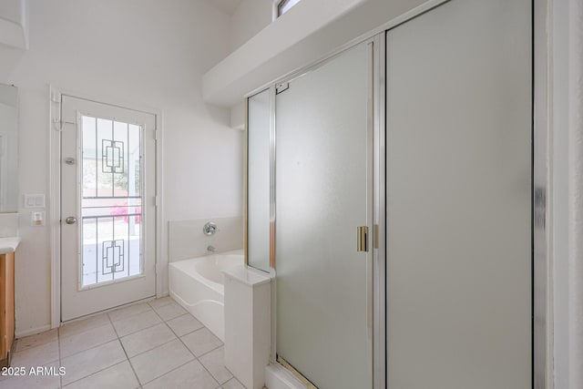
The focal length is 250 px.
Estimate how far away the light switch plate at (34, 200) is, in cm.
208.4
